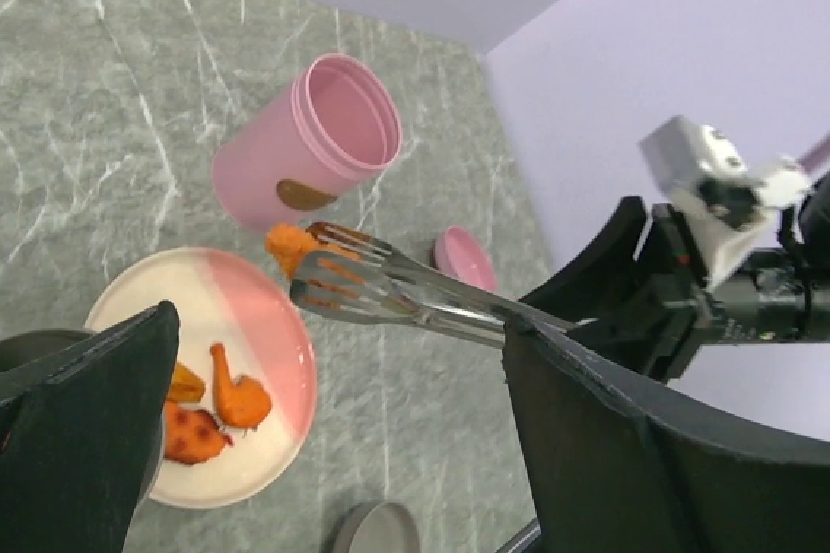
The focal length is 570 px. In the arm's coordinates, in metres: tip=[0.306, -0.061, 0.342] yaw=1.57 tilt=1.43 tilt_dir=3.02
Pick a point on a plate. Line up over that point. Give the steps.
Plate: pixel (228, 304)
Going straight down, the gripper lands at: (34, 463)
Gap right in the image ≈ 0.118 m
Gap up in the image ≈ 0.146 m
Image right, in the arm's axes = (cos(yaw), sin(yaw)) = (cos(1.57), sin(1.57)) = (0.001, 1.000)
Image up, in the arm's axes = (-sin(yaw), cos(yaw)) = (-1.000, 0.001)
Move = gap right × image right + gap up × image up = 0.118 × (0.001, 1.000) + 0.146 × (-1.000, 0.001) = (-0.146, 0.118) m
New position = tip + move = (0.306, -0.061) + (-0.146, 0.118) = (0.160, 0.057) m
Length of the move = √((-0.146)² + 0.118²) = 0.188 m
Lined up to begin with (within 0.02 m)? 0.188 ≥ 0.02, so no
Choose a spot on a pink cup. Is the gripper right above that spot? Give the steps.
Pink cup: pixel (257, 183)
Going straight down, the gripper lands at: (34, 463)
Gap right in the image ≈ 0.105 m
Gap up in the image ≈ 0.240 m
Image right, in the arm's axes = (cos(yaw), sin(yaw)) = (cos(1.57), sin(1.57)) = (0.001, 1.000)
Image up, in the arm's axes = (-sin(yaw), cos(yaw)) = (-1.000, 0.001)
Move = gap right × image right + gap up × image up = 0.105 × (0.001, 1.000) + 0.240 × (-1.000, 0.001) = (-0.240, 0.105) m
New position = tip + move = (0.306, -0.061) + (-0.240, 0.105) = (0.066, 0.044) m
Length of the move = √((-0.240)² + 0.105²) = 0.262 m
Lined up (within 0.02 m)? 0.262 ≥ 0.02, so no
